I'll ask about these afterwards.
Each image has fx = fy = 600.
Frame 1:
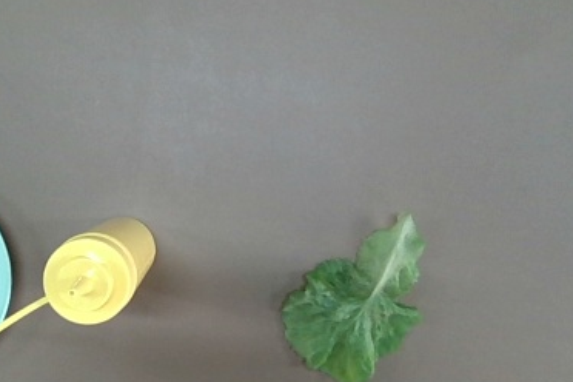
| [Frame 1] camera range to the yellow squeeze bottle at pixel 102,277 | 40.5 centimeters. |
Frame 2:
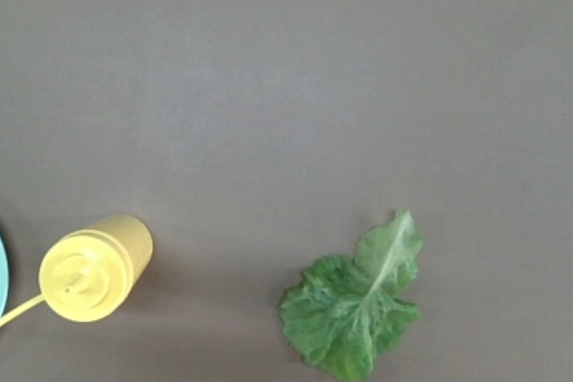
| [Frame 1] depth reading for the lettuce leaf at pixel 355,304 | 56.3 centimeters. |
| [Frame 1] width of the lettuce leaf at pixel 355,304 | 10.6 centimeters. |
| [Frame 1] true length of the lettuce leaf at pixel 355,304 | 16.4 centimeters. |
